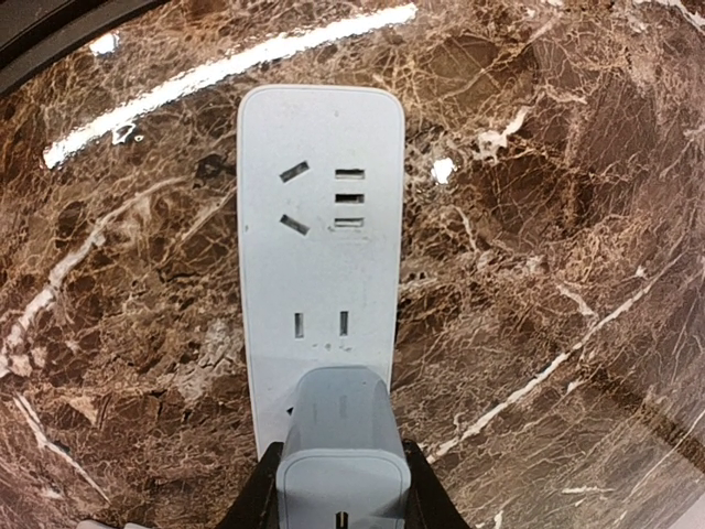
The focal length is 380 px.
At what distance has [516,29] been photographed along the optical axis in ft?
0.38

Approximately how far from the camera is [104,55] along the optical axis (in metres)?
0.10

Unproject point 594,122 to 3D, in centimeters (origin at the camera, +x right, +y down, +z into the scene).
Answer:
(11.0, -6.2, 13.2)

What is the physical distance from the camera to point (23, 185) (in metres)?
0.10

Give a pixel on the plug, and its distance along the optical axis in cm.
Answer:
(340, 412), 8.5 cm

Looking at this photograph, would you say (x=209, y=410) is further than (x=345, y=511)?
Yes

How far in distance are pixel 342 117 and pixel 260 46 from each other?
0.04m

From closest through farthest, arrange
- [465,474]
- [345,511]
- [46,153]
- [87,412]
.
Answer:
[345,511], [46,153], [87,412], [465,474]

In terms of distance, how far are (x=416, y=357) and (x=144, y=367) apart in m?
0.11

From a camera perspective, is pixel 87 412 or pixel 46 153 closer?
pixel 46 153

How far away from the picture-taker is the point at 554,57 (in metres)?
0.12

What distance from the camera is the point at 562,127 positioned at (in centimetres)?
13.0

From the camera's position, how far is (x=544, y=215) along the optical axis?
5.45 inches

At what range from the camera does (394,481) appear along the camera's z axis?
0.07 metres

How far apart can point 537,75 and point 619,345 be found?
0.495 feet

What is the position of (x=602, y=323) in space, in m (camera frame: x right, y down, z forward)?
(0.134, 0.030, 0.161)

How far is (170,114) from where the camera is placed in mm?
106

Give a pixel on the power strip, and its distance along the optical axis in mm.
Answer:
[320,252], 98 mm

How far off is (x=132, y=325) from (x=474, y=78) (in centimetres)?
15.2
